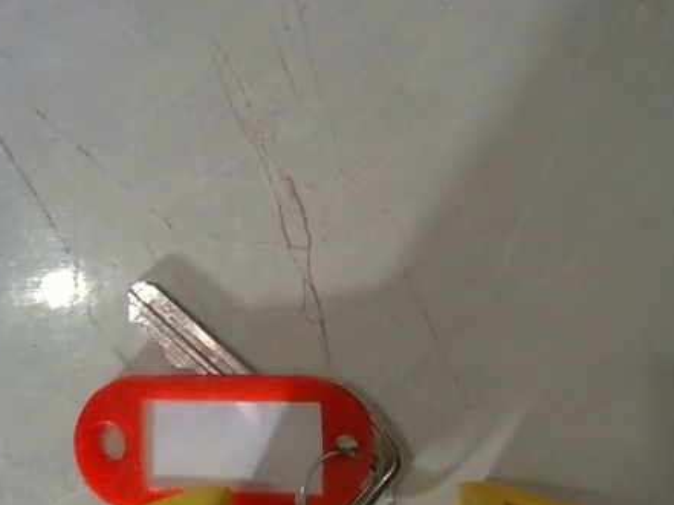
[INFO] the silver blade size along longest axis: 0.8 in
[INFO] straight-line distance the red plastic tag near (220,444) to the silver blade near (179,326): 0.8 in
